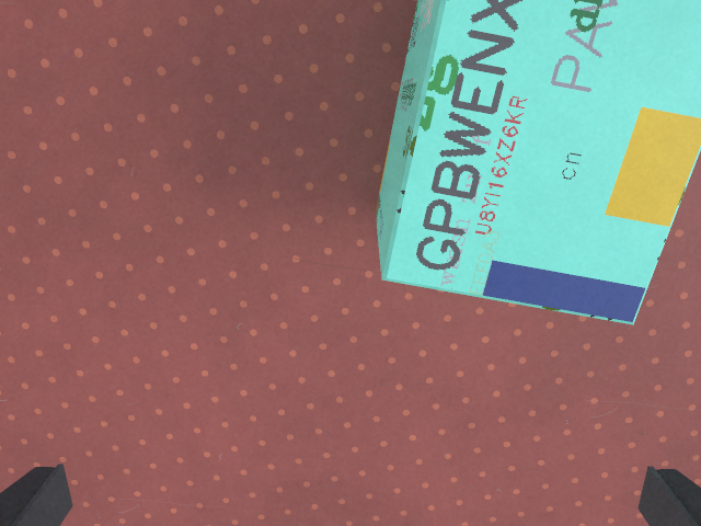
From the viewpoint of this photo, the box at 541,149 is 0.09 m away.
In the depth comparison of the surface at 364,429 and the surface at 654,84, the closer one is the surface at 654,84.
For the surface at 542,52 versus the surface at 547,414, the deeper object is the surface at 547,414.
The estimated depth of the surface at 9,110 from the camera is 0.16 m.
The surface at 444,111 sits 0.09 m from the camera.
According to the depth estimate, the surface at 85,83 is 0.15 m from the camera.
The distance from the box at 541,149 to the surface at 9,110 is 0.16 m.
